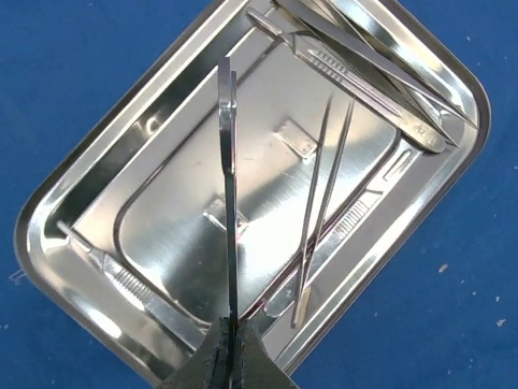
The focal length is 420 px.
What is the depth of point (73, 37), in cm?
22.7
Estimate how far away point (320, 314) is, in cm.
23.3
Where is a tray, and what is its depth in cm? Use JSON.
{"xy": [140, 273], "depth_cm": 22.7}
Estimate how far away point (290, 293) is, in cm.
23.2
